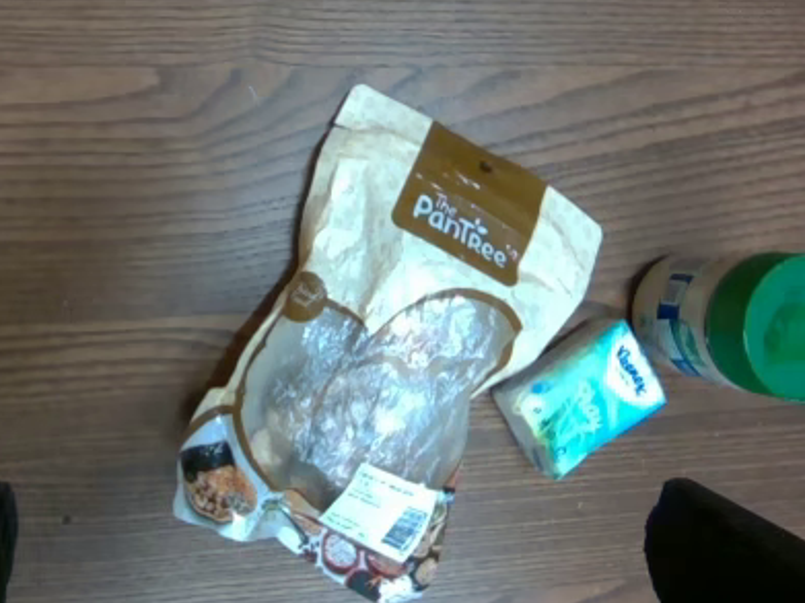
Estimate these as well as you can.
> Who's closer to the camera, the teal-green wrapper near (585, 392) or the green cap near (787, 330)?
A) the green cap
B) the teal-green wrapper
A) the green cap
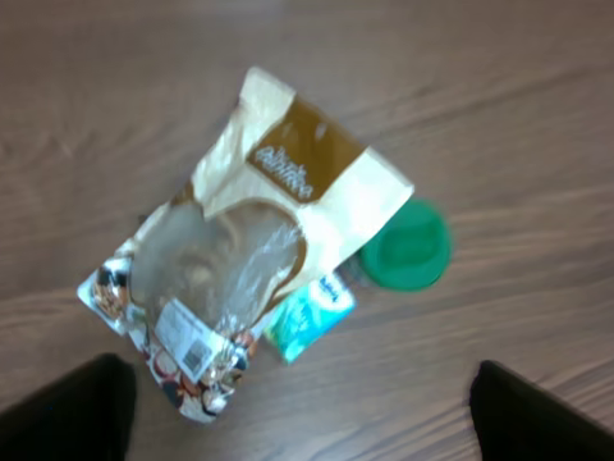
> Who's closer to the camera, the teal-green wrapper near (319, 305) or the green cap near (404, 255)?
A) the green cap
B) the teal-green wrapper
A) the green cap
